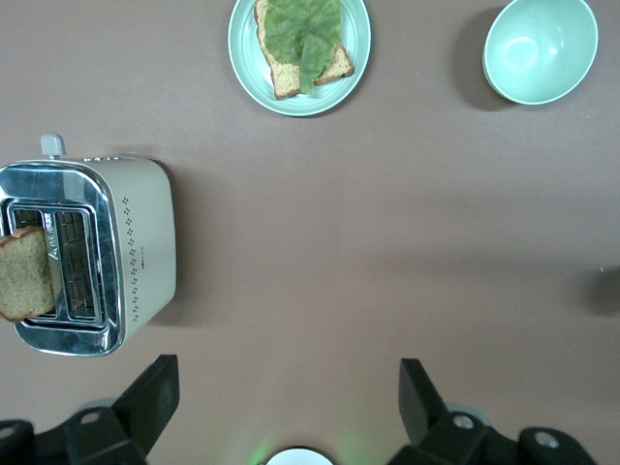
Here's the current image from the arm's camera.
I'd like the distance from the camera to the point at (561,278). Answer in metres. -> 0.59
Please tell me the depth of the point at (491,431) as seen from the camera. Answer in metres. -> 0.11
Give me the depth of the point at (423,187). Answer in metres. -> 0.57
